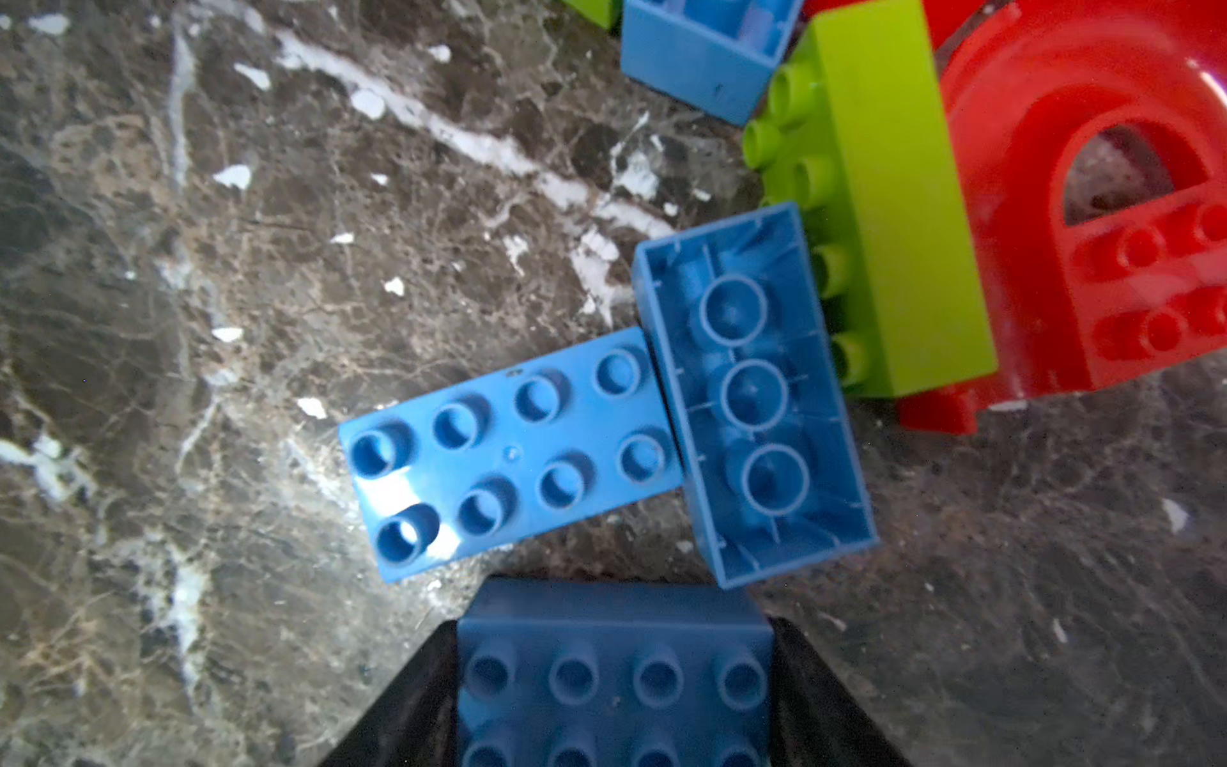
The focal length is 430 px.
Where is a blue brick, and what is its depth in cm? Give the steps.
Pixel: (539, 445)
Endpoints: (360, 504), (662, 405)
Apparent size = sqrt((662 - 360)^2 + (504 - 405)^2) = 318 px
Real size ≈ 6.2 cm
Distance = focal length * real size / apparent size = 430 * 6.2 / 318 = 8.4 cm
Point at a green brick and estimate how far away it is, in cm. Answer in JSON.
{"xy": [845, 147], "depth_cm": 7.5}
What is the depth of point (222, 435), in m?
0.10
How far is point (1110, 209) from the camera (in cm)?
10.9
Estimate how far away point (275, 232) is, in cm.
10.3
